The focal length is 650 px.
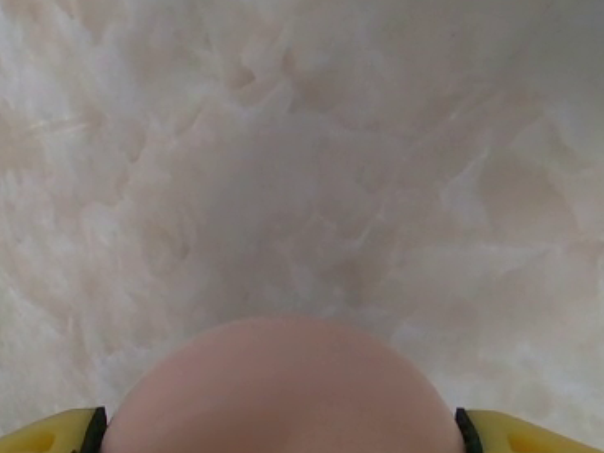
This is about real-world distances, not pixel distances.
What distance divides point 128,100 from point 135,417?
19.6 cm

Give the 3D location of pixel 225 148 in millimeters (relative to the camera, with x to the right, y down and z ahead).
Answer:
(-27, -28, 228)

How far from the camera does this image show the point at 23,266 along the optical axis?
383 mm

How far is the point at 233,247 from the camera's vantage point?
0.244m

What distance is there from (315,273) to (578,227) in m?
0.090

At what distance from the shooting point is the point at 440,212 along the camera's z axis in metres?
0.180

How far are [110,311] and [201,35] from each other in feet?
0.551

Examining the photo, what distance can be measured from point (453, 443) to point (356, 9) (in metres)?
0.127

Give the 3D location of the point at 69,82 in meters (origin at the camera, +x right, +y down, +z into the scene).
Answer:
(-0.102, -0.063, 0.278)

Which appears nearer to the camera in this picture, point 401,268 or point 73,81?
point 401,268

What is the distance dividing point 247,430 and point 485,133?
11.2cm

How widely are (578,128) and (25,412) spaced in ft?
1.485

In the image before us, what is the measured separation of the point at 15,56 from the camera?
0.989 ft

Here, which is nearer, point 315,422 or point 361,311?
point 315,422

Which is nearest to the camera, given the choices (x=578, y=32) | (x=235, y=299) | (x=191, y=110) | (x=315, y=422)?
(x=315, y=422)

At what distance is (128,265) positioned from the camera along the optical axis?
0.986 feet

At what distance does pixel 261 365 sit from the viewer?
0.263 feet

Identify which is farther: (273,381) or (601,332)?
(601,332)

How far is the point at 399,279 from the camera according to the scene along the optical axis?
7.79 inches

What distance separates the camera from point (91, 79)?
26.7 centimetres

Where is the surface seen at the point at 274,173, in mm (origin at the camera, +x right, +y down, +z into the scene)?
(-9, -18, 216)

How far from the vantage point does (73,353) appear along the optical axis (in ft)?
1.247

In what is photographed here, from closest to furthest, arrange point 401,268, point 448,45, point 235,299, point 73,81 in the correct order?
point 448,45
point 401,268
point 235,299
point 73,81
